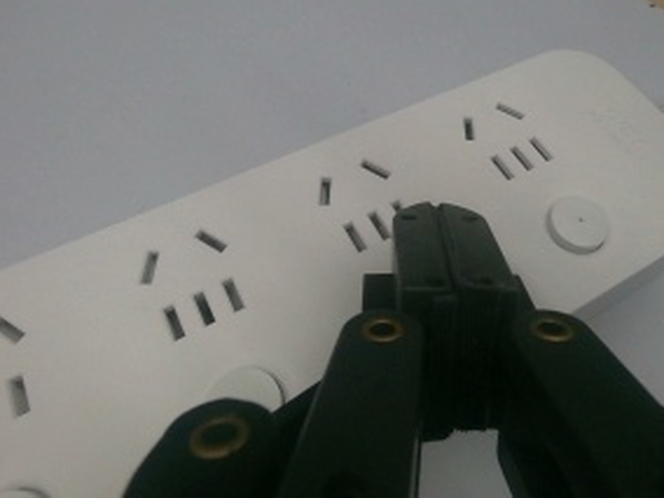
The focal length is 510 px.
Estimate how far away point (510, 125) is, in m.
0.132
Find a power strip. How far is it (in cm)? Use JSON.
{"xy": [50, 363], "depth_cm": 9.6}
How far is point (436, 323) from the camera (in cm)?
7.4
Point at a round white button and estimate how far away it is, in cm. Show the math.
Position in the image: (576, 216)
Edge pixels: (548, 225), (609, 225)
Apparent size = 609 − 548 = 61 px
True size ≈ 1.5 cm
Distance from the camera = focal length × true size ÷ apparent size = 510 × 1.5 ÷ 61 = 12.5 cm
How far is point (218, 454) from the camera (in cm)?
5.4
